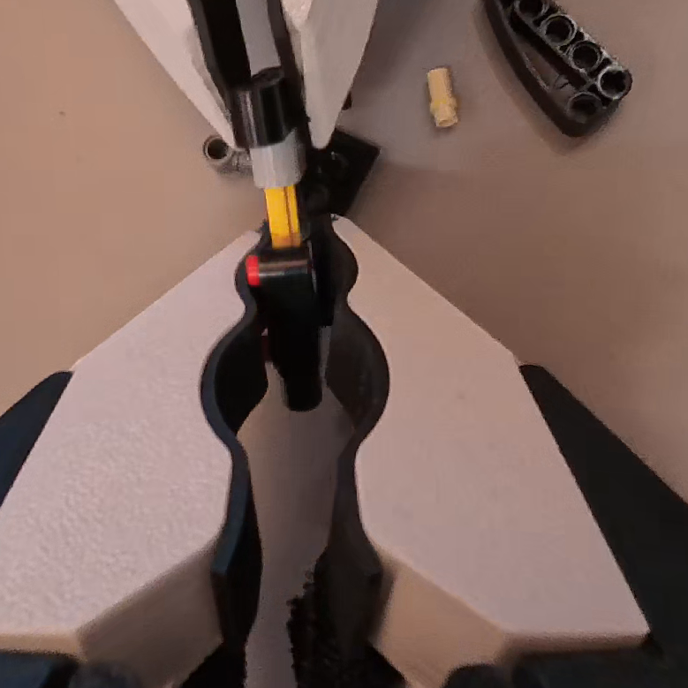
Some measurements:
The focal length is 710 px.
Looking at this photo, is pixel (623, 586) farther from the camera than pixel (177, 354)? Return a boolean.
False
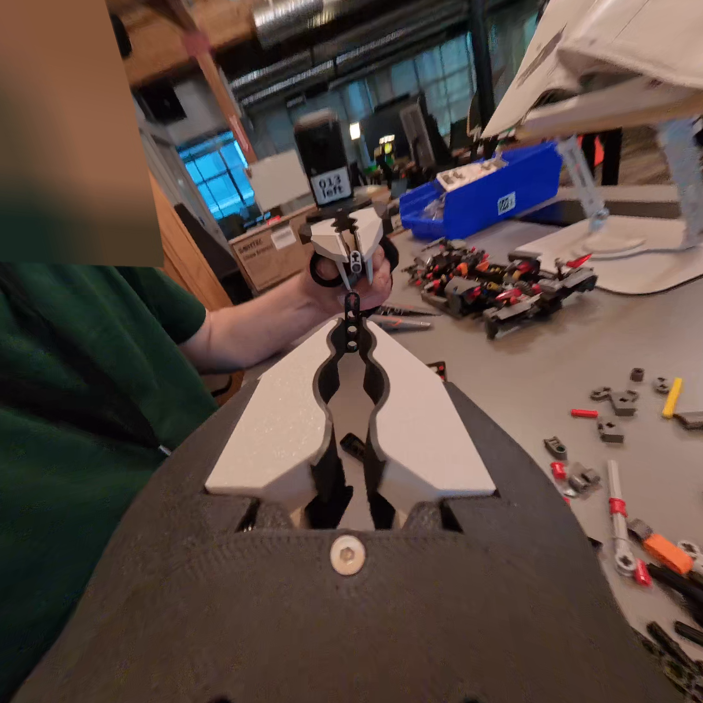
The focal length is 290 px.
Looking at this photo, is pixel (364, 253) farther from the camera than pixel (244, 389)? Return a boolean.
True
